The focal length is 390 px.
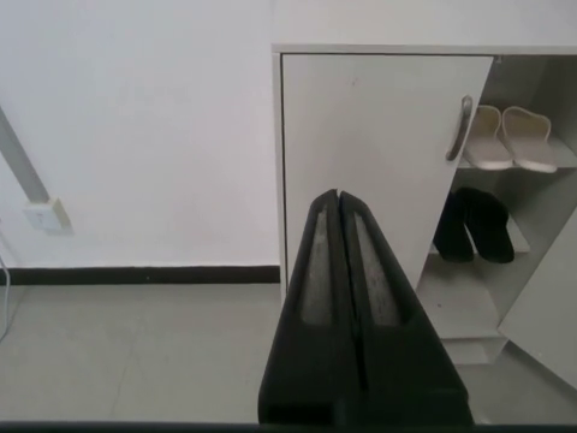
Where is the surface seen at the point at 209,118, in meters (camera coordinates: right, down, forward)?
(-0.145, -0.180, 0.738)

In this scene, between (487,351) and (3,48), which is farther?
(487,351)

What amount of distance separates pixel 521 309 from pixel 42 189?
0.989 metres

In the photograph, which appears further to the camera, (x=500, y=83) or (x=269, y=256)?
(x=269, y=256)

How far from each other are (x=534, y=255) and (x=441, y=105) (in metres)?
0.416

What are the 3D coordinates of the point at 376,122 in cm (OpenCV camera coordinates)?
(10.1, -10.8, 45.1)

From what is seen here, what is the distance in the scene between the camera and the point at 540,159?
1.824 ft

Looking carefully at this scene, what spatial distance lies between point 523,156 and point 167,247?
76.9cm

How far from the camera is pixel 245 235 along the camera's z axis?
937mm

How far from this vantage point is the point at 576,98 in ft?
1.936

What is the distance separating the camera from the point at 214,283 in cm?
103.2

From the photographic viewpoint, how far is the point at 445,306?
0.850 metres

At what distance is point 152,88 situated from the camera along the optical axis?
2.307 feet

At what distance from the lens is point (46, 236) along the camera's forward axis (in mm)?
943

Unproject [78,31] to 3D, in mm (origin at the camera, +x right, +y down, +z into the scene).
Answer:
(-334, -294, 645)

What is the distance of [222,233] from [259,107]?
0.336 m

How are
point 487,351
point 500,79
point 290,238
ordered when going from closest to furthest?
point 290,238, point 500,79, point 487,351

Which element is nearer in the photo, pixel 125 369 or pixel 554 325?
pixel 554 325

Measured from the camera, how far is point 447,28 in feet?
1.376

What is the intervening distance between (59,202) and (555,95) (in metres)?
0.985

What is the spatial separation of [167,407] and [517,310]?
2.391 ft

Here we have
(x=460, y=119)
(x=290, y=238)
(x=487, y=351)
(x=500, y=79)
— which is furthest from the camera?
(x=487, y=351)

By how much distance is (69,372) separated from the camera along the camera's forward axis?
0.890 metres
